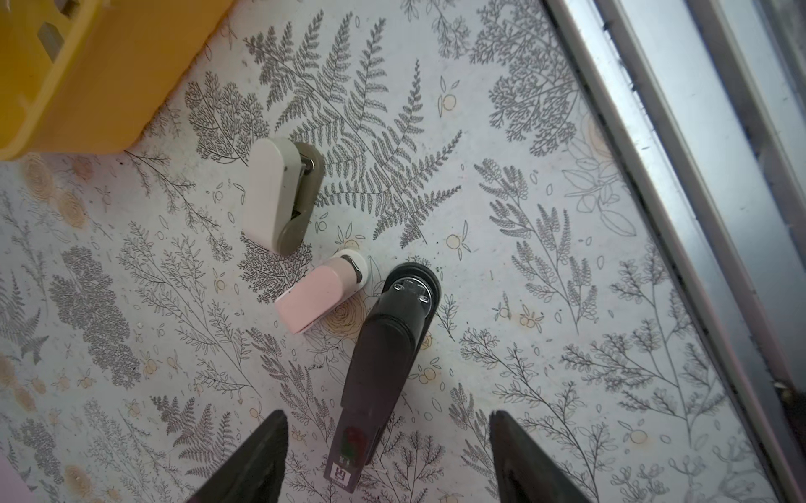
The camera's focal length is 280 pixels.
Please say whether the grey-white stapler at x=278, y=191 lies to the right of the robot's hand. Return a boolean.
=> False
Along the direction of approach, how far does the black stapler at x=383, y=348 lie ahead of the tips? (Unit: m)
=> 0.038
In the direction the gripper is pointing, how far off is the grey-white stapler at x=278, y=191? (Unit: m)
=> 0.091
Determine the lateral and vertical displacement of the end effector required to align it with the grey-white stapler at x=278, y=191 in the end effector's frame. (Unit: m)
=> 0.059 to the left, then 0.052 up
